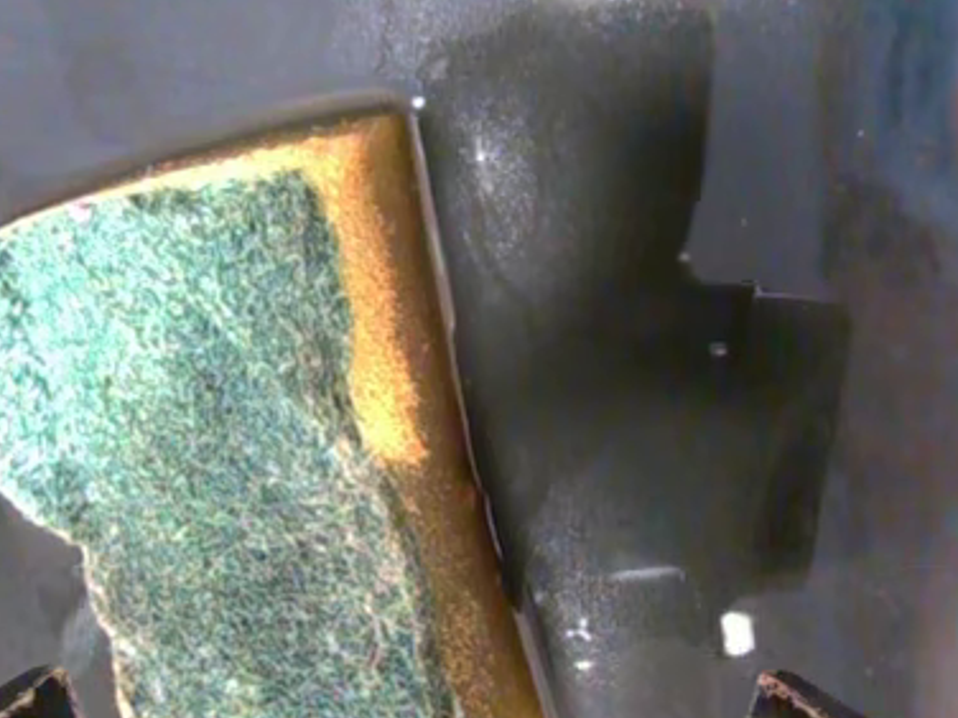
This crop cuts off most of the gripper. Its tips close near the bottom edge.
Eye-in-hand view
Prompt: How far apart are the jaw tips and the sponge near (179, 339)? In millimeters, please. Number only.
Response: 49

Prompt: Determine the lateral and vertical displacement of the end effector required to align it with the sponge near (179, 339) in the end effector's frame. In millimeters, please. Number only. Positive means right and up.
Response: (-23, 43)

